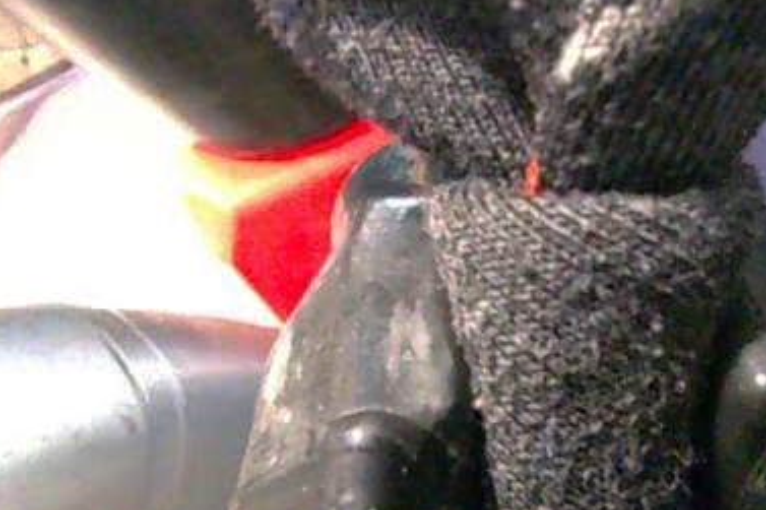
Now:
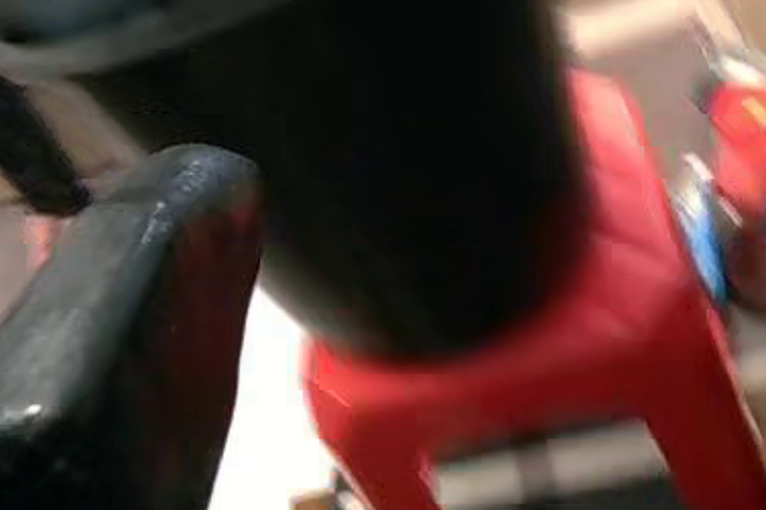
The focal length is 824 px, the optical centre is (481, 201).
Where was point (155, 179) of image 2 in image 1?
on the gripper
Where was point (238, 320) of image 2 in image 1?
on the gripper
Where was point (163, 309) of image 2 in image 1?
on the gripper
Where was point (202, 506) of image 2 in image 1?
on the gripper
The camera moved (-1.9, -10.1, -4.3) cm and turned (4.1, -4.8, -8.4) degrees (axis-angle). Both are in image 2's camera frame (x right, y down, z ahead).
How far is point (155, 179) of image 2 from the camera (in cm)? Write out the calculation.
In image 1: it moves with the camera, so can't triangulate
Depth by eye ≈ 7.8 cm
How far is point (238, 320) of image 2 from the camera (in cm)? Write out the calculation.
In image 1: it moves with the camera, so can't triangulate
Depth by eye ≈ 8.4 cm
